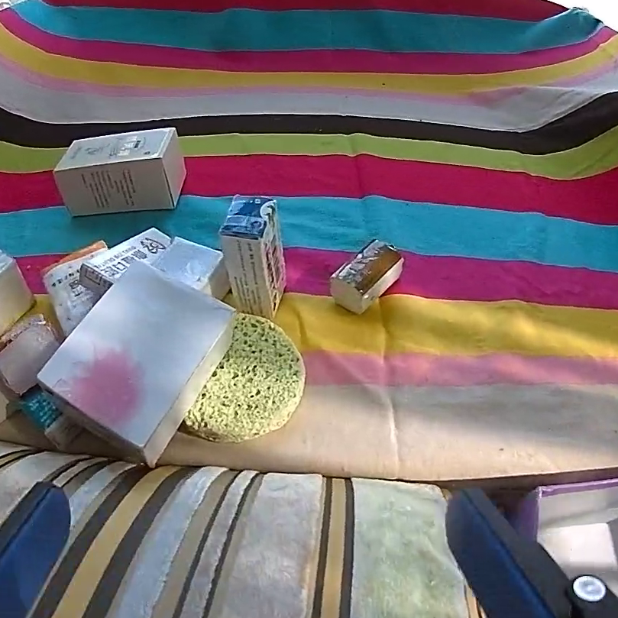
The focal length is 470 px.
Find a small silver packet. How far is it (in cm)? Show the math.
Position in the image: (367, 274)
Edges: (336, 305), (394, 247)
Apparent span = √((394 - 336)² + (305 - 247)²) = 82 px
Actual span ≈ 5.4 cm
Distance from the camera = focal length × actual span / apparent span = 470 × 5.4 / 82 = 31.0 cm
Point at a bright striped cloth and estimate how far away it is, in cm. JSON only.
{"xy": [482, 305], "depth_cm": 29.7}
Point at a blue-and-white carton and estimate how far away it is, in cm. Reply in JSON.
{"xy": [253, 255], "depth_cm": 25.0}
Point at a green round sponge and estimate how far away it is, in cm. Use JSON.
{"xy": [253, 377], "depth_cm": 25.9}
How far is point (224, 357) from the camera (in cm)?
26.7
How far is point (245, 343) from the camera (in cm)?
27.3
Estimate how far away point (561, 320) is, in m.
0.286
